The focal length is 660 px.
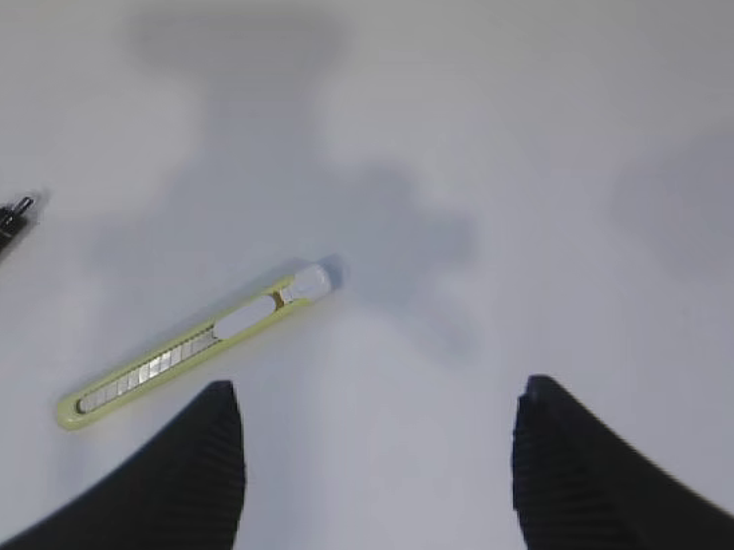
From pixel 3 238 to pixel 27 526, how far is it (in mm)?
122

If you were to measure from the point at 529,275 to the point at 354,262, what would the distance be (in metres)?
0.08

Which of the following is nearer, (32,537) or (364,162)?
(32,537)

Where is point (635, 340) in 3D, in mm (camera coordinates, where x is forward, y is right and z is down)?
(285, 117, 28)

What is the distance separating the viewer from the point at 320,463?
0.930 feet

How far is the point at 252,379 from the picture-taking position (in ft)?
0.94

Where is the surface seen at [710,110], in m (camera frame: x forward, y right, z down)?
(0.293, 0.155, -0.074)

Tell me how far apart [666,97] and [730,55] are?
36mm

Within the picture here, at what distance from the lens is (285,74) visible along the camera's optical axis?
298 mm

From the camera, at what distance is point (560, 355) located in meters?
0.28

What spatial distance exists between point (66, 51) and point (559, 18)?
225 millimetres

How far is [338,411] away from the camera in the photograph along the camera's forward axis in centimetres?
28.5

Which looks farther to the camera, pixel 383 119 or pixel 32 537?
pixel 383 119

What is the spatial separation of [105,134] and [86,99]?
0.02 metres

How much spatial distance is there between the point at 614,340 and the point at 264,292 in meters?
0.15

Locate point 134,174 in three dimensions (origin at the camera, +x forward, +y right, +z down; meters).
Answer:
(0.295, -0.103, -0.045)

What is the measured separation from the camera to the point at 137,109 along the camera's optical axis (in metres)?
0.30

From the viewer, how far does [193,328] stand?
283 mm

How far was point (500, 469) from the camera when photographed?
282 millimetres

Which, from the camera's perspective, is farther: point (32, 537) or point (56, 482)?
point (56, 482)

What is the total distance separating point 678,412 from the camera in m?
0.28
